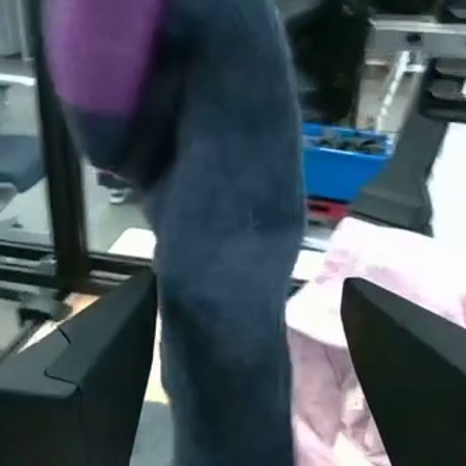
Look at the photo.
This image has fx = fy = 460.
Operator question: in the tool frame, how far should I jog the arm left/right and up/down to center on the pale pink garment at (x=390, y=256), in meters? 0.147 m to the right; 0.115 m down
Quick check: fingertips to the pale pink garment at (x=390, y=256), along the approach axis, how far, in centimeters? 26.4 cm
